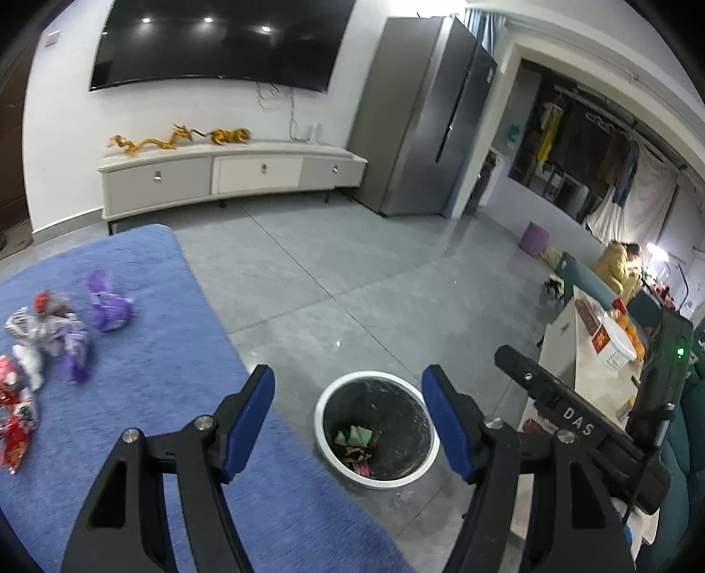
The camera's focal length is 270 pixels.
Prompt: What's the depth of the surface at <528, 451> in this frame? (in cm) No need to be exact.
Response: I'd estimate 6 centimetres.

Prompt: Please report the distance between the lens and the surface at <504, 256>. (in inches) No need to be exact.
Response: 92 inches or so.

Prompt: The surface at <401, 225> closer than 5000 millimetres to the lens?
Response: yes

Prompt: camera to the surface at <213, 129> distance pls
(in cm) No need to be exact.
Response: Estimated at 126 centimetres.

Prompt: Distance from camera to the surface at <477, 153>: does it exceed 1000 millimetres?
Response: yes

